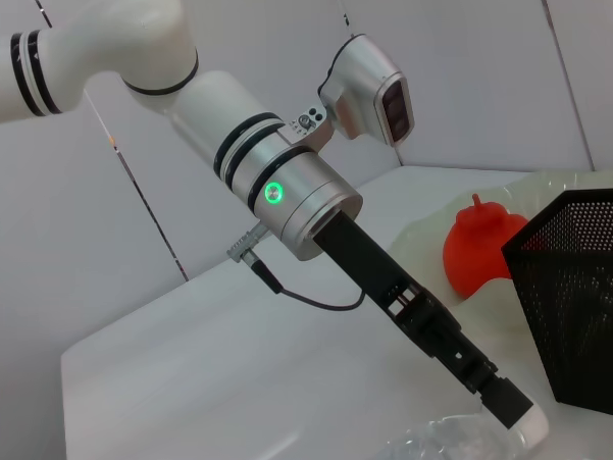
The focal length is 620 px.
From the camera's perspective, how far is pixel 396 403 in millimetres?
453

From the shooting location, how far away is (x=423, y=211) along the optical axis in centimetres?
79.4

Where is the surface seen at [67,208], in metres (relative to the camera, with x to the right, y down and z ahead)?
(-0.328, -0.030, 0.863)

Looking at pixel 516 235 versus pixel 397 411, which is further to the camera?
pixel 397 411

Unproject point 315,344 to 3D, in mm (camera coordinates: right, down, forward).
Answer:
(9, 108, 586)

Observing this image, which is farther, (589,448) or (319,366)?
(319,366)

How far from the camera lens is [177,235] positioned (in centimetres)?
92.6

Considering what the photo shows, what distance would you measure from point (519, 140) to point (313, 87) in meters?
0.353

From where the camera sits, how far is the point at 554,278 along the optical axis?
1.109 ft

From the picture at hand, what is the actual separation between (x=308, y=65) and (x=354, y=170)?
18.4 cm

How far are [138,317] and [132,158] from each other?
0.739 ft

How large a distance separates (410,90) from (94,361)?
0.575m

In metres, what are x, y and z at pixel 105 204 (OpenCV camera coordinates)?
(-0.283, -0.036, 0.881)

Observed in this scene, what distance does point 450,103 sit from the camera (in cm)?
83.7

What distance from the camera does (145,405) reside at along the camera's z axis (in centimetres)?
62.0

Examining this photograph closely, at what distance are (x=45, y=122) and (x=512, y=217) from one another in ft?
2.055

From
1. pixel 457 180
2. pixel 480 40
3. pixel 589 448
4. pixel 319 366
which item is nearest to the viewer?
pixel 589 448

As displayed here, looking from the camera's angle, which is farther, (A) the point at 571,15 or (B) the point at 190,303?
(B) the point at 190,303

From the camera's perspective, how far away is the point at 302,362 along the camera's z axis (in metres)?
0.566

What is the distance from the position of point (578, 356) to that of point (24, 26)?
0.770 meters

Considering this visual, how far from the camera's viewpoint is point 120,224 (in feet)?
2.930

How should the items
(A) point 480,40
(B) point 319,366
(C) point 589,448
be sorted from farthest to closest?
1. (A) point 480,40
2. (B) point 319,366
3. (C) point 589,448

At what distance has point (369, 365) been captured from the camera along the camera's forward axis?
0.513 m
